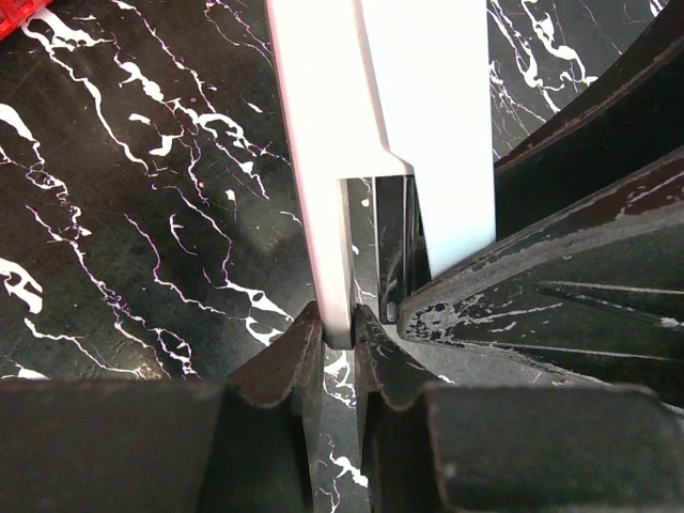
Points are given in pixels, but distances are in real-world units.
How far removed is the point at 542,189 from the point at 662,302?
44mm

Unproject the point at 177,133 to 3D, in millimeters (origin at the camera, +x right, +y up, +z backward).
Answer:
(-101, 77, -252)

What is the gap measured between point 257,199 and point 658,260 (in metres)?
0.223

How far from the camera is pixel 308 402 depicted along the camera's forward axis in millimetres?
83

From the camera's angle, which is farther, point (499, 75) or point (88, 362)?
point (499, 75)

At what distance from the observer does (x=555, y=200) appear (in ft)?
0.390

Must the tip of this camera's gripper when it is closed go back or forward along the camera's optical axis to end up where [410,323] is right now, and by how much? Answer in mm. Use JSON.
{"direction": "back", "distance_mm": 44}

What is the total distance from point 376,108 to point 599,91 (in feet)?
0.223

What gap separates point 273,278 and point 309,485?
18.5cm

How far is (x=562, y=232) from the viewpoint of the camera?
85 mm

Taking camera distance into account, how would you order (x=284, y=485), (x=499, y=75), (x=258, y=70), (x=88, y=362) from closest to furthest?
1. (x=284, y=485)
2. (x=88, y=362)
3. (x=258, y=70)
4. (x=499, y=75)

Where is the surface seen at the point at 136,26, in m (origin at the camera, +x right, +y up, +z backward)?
(-0.124, 0.141, -0.247)

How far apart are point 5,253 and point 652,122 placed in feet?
0.935

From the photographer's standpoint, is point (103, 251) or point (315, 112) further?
point (103, 251)

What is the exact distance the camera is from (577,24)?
1.193ft

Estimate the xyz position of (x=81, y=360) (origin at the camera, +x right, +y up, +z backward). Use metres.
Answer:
(-0.146, -0.056, -0.229)

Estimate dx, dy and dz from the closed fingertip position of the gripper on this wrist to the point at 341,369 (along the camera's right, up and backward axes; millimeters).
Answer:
(0, -53, -128)

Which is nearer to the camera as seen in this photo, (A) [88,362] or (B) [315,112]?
(B) [315,112]

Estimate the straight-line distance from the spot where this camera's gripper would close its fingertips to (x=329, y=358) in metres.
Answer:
0.134

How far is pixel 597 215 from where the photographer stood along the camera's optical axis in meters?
0.082

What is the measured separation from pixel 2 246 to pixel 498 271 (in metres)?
0.252

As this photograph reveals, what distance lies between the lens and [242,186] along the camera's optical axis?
0.263 metres

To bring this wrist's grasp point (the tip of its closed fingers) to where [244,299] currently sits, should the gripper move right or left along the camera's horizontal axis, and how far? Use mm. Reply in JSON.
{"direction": "left", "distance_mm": 60}

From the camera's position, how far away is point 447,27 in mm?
71

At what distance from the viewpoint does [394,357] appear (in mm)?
95

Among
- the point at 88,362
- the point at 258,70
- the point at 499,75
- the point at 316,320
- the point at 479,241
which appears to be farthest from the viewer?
the point at 499,75

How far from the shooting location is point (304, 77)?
76 mm
